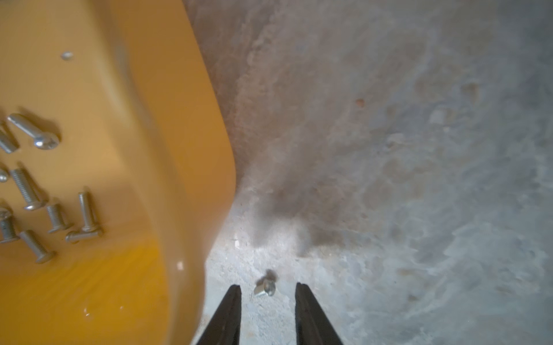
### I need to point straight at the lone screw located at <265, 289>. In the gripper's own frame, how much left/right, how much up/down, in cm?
0.2 centimetres to the left, then 2.1 centimetres down

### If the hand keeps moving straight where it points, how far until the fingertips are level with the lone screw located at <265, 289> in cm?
1.7 centimetres

